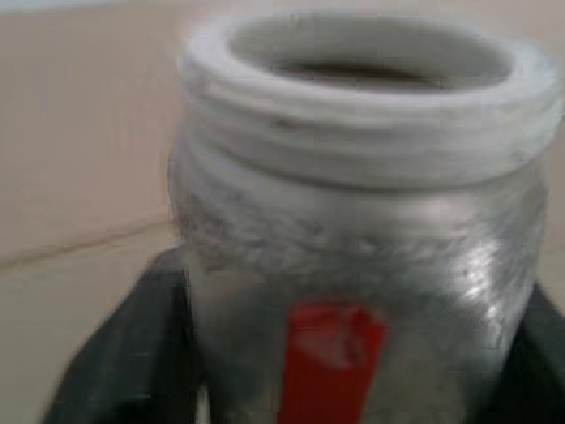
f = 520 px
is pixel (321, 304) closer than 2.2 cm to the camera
No
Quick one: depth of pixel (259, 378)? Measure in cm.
6.4 cm
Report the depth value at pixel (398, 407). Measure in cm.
6.2 cm
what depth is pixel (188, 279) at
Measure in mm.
67 mm
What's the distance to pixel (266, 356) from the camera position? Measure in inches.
2.4 in
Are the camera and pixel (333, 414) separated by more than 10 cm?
No
